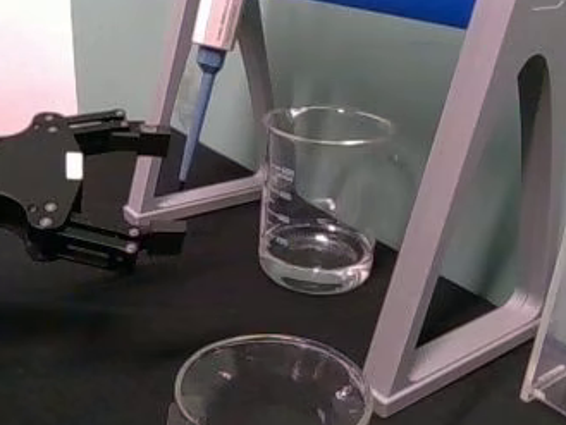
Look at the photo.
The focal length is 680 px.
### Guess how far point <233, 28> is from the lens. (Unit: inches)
18.4 inches

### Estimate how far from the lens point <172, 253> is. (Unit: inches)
13.2 inches

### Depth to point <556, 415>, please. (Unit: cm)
38.6 centimeters

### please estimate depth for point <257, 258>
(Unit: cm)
53.0 centimeters

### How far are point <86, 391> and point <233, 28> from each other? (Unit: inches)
10.2 inches

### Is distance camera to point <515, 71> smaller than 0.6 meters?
Yes

